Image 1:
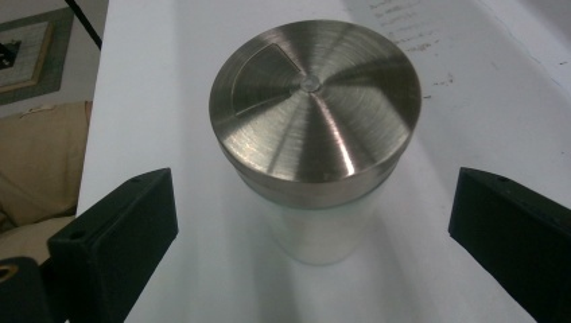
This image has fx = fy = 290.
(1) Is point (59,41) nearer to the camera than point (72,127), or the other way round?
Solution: Pretty sure it's point (72,127).
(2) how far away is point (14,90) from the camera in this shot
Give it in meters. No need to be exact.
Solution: Around 1.3 m.
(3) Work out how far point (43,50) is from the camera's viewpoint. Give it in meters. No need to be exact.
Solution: It's roughly 1.4 m from the lens.
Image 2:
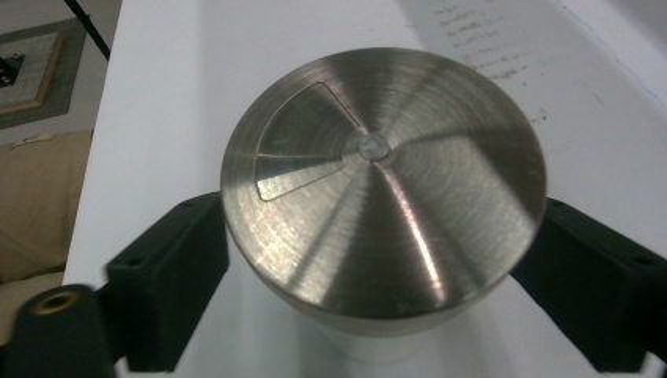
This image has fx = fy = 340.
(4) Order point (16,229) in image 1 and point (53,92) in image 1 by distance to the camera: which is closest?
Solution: Point (16,229) in image 1 is the nearer one.
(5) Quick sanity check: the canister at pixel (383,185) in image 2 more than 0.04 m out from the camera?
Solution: yes
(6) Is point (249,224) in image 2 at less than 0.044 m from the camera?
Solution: no
